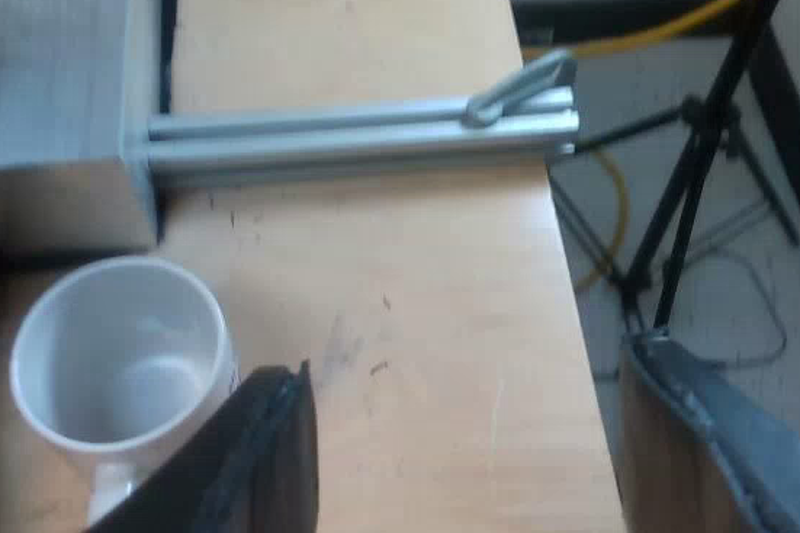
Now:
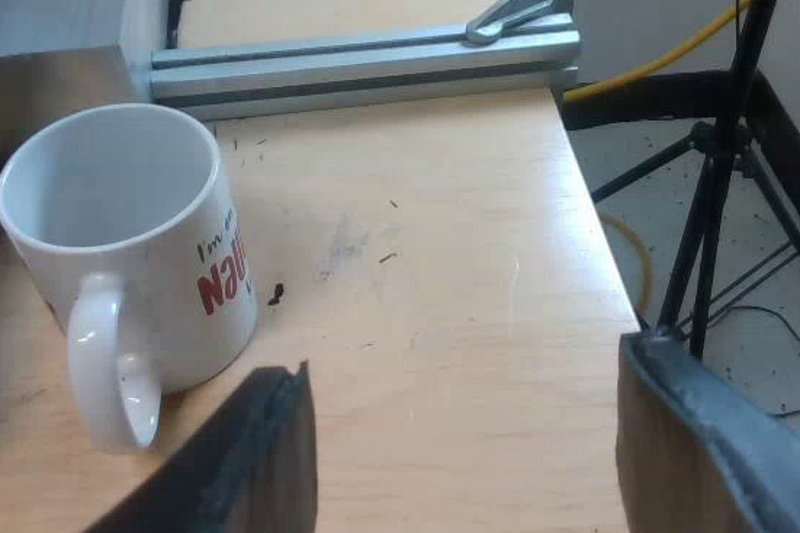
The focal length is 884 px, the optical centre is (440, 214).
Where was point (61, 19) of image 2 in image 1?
[57, 116]
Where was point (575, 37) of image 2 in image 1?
[574, 120]
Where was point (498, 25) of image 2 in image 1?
[499, 105]
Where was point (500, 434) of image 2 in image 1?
out of view
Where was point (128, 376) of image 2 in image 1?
hidden
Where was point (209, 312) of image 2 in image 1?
hidden
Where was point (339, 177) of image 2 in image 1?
[334, 266]
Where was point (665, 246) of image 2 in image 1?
[643, 179]
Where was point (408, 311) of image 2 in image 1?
[397, 431]
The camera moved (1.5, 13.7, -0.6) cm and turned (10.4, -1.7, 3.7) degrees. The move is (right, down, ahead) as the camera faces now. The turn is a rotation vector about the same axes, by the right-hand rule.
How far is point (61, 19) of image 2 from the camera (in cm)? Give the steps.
Same point in image 1: (57, 116)
Lens distortion: small
Corrected for the turn = (57, 116) rotated by (-10.4, 1.7, -3.7) degrees = (88, 301)
Disparity in y = 301 - 19 = 282 px
Pixels from centre = 301 - 214 = 87 px
Depth = (focal length * move down - pixels from centre * move ahead) / disparity = (884 * 13.7 - 87 * (-0.6)) / 282 = (12110.8 - (-52.2)) / 282 = 12163 / 282 = 43.1 cm
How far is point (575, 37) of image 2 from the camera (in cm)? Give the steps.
Same point in image 1: (574, 120)
Lens distortion: small
Corrected for the turn = (574, 120) rotated by (-10.4, 1.7, -3.7) degrees = (599, 271)
Disparity in y = 271 - 37 = 234 px
Pixels from centre = 271 - 214 = 57 px
Depth = (focal length * move down - pixels from centre * move ahead) / disparity = (884 * 13.7 - 57 * (-0.6)) / 234 = (12110.8 - (-34.2)) / 234 = 12145 / 234 = 51.9 cm
